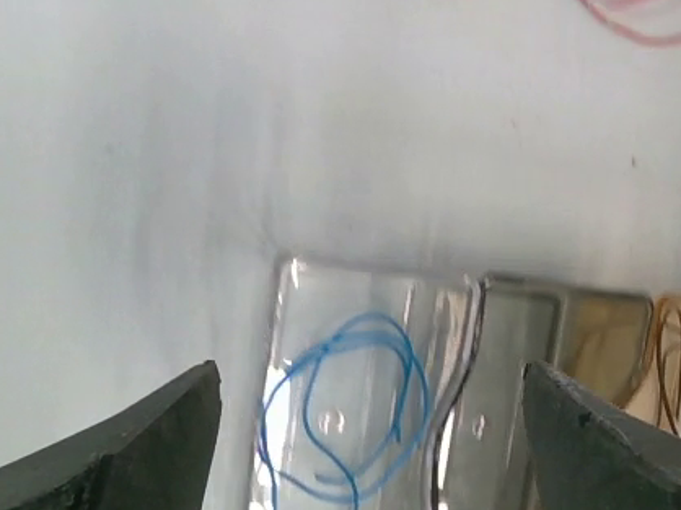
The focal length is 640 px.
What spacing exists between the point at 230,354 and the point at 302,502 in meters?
0.08

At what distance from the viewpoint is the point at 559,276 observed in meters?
0.32

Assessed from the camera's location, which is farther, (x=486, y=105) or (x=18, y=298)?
(x=486, y=105)

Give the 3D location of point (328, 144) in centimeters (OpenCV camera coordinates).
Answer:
(-0.5, -5.0, 29.8)

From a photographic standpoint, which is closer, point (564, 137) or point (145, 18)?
point (145, 18)

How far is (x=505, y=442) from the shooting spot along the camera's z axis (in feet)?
1.05

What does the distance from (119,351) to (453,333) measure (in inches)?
6.16

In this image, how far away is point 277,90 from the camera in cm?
29.3

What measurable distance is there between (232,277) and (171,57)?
9.8 centimetres

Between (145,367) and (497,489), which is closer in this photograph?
(145,367)

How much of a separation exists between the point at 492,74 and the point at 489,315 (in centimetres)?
11.8

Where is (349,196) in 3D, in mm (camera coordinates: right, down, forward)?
(5, -27, 301)

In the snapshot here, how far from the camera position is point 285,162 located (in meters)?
0.29

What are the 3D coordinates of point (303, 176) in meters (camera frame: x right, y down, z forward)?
(-0.016, -0.035, 0.296)

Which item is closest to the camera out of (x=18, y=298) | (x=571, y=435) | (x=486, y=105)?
(x=571, y=435)

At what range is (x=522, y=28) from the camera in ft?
1.02

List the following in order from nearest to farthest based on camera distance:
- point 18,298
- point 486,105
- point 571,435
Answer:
point 571,435
point 18,298
point 486,105

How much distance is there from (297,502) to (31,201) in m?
0.18

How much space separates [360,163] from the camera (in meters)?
0.30

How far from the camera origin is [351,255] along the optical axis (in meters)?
0.30

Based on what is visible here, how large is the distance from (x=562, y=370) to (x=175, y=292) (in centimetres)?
19.8

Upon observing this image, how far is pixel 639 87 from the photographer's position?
0.33 m

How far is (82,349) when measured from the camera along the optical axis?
28.2 centimetres
